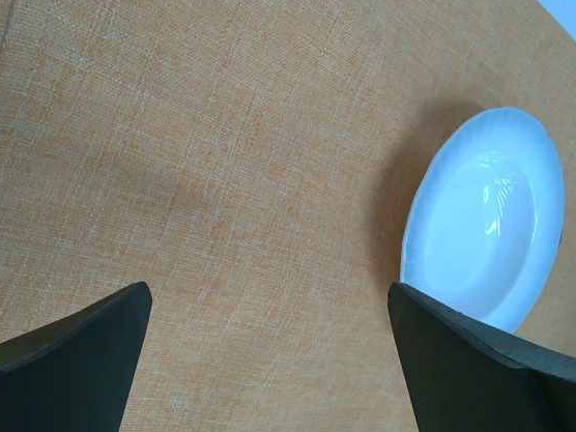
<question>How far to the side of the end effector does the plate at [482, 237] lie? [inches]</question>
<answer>Something like 7.4 in right.</answer>
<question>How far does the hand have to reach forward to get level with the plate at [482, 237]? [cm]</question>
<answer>15.0 cm along the approach axis.</answer>
